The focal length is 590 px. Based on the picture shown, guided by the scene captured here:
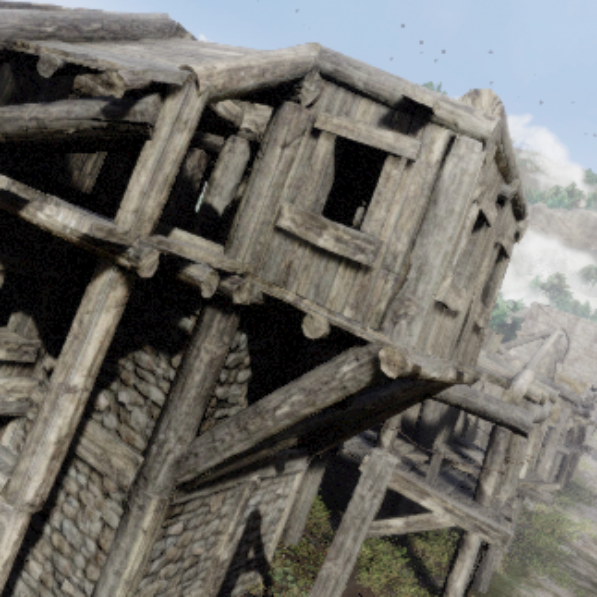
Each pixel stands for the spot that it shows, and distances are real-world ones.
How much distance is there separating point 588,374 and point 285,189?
53241 mm

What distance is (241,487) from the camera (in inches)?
383

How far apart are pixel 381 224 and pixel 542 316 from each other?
5289 cm

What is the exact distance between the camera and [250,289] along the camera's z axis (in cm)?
737

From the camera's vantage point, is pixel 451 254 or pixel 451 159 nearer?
pixel 451 159

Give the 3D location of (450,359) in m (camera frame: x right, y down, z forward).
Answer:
(2.12, 0.85, 9.27)

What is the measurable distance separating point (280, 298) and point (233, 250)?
85 centimetres

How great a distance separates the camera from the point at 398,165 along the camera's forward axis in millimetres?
7089

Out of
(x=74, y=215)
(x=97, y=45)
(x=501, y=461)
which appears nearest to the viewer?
(x=74, y=215)

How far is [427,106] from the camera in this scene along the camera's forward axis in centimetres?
674

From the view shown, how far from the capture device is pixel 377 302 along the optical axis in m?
7.00

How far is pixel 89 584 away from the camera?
761 cm

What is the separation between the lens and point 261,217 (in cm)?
749

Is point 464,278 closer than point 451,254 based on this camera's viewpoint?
No

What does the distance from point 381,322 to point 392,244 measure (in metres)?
0.89

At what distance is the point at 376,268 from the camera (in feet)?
23.1

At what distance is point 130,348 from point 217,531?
11.6 ft

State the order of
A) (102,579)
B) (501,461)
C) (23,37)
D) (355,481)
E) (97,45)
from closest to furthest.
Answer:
(23,37) < (97,45) < (102,579) < (501,461) < (355,481)

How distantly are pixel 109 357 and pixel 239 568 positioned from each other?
204 inches

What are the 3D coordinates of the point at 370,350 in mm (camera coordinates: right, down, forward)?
(745, 550, 6864)

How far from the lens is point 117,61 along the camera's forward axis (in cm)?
548

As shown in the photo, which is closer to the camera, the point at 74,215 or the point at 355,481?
the point at 74,215

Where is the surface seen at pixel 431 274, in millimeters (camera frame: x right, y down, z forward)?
(1379, -284, 6777)
